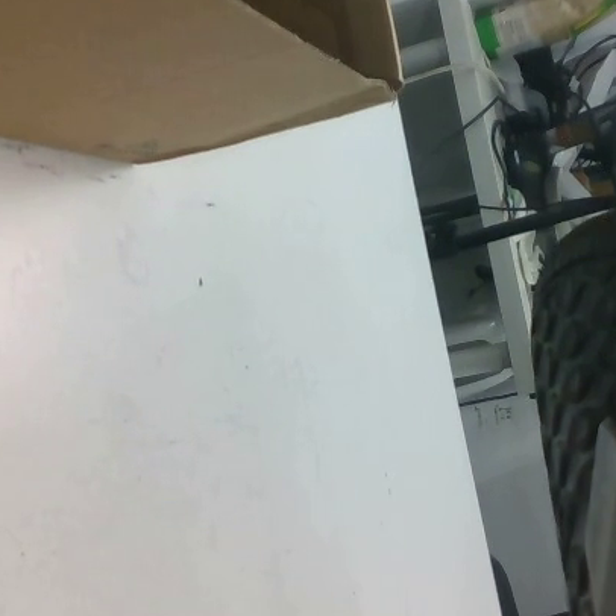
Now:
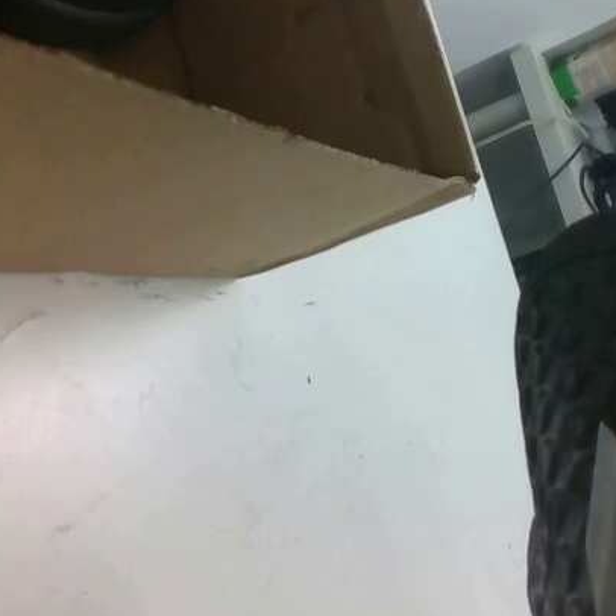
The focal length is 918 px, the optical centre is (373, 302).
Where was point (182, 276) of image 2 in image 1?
[74, 150]
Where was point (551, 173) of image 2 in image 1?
[464, 123]
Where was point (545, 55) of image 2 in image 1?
[471, 2]
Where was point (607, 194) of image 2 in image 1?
[516, 152]
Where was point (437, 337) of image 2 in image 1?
[337, 261]
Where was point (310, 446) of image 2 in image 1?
[195, 350]
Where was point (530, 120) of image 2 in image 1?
[449, 66]
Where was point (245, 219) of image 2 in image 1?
[149, 86]
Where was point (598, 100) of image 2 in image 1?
[518, 57]
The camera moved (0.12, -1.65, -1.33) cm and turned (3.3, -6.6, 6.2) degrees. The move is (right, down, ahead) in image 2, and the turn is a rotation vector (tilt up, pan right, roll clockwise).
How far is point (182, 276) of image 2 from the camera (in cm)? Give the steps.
In image 1: (74, 150)
Lens distortion: small
With the camera's turn undone = (74, 150) rotated by (-3.3, 6.6, -6.2) degrees = (178, 234)
Disparity in y = 234 − 276 = -42 px
Pixels from centre = 234 − 302 = -68 px
Depth = (focal length × move down − pixels from centre × move ahead) ÷ disparity = (918 × (-1.65) − (-68) × (-1.33)) ÷ (-42) = (-1514.7 − 90.44) ÷ (-42) = -1605.14 ÷ (-42) = 38.2 cm
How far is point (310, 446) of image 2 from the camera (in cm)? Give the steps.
In image 1: (195, 350)
Lens distortion: small
With the camera's turn undone = (195, 350) rotated by (-3.3, 6.6, -6.2) degrees = (311, 415)
Disparity in y = 415 − 446 = -31 px
Pixels from centre = 415 − 302 = 113 px
Depth = (focal length × move down − pixels from centre × move ahead) ÷ disparity = (918 × (-1.65) − 113 × (-1.33)) ÷ (-31) = (-1514.7 − (-150.29)) ÷ (-31) = -1364.41 ÷ (-31) = 44.0 cm
